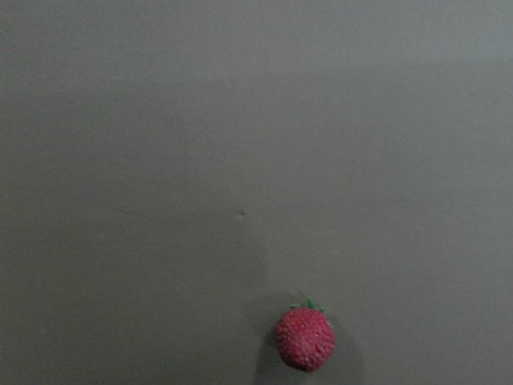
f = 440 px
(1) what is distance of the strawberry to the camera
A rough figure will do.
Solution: ~225 mm
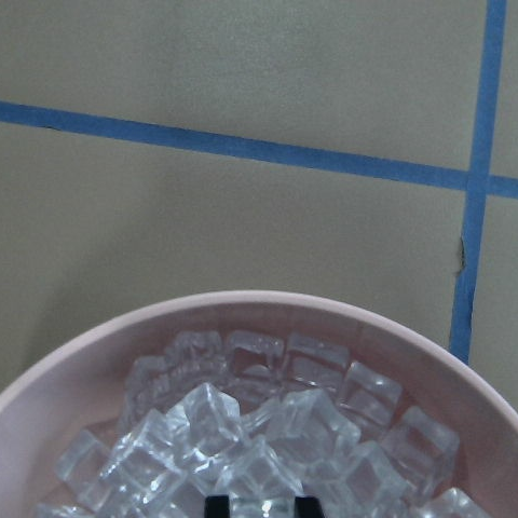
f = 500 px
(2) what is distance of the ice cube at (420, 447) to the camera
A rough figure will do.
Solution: ~184 mm
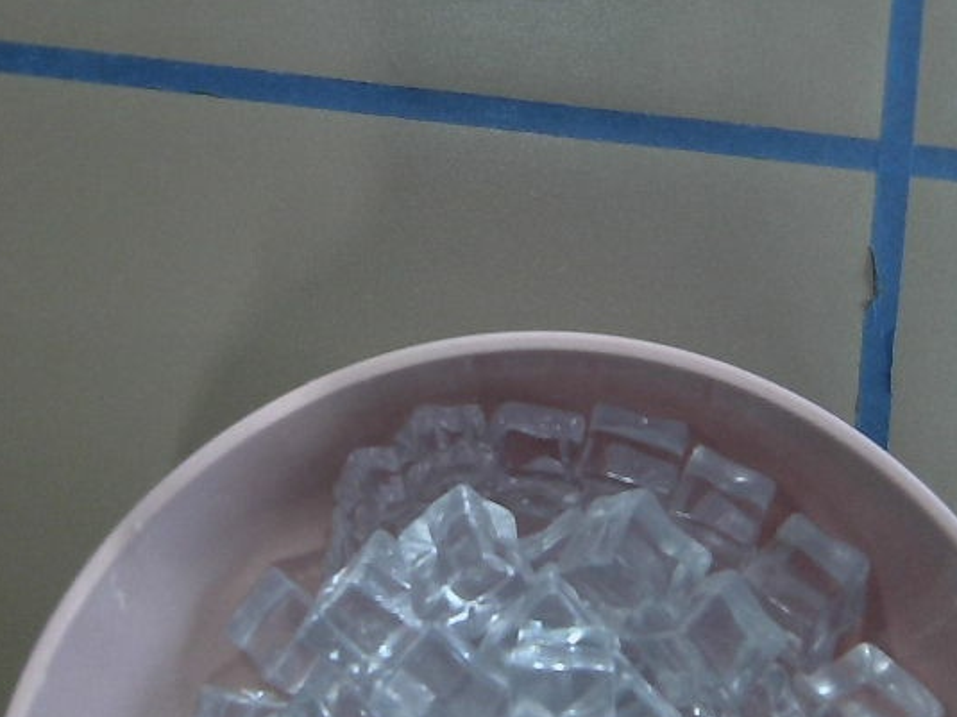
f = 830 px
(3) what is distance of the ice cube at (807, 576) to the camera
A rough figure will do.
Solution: ~191 mm
